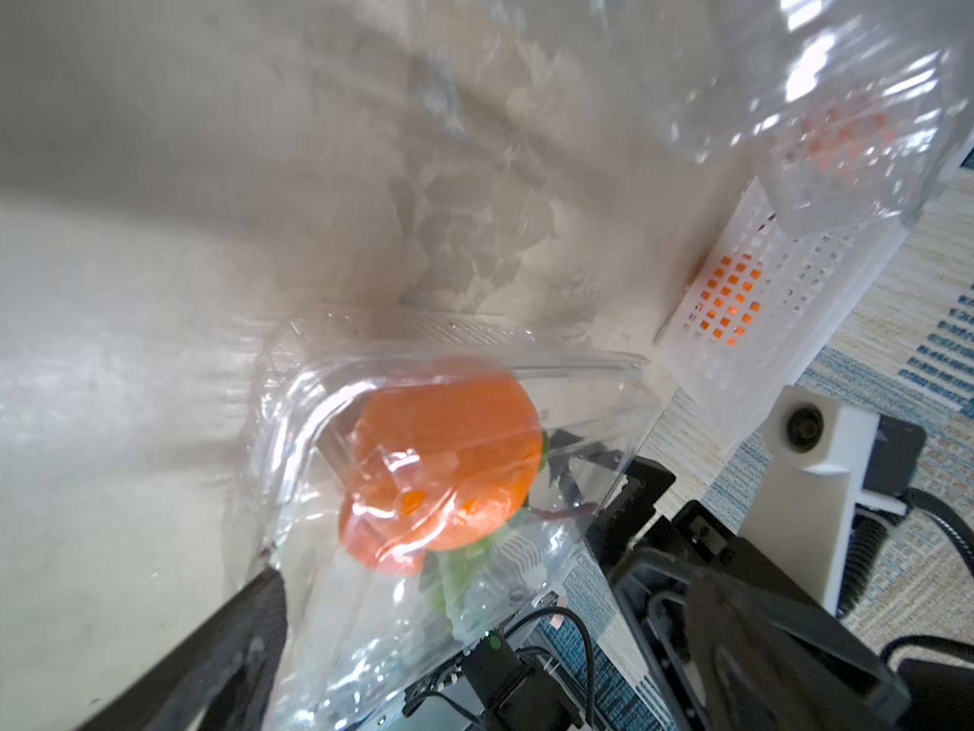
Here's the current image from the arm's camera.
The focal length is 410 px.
(1) I need to know whether the white perforated basket @ (774, 290) is less than 200 mm from the hand's fingertips.
Options: No | Yes
Solution: No
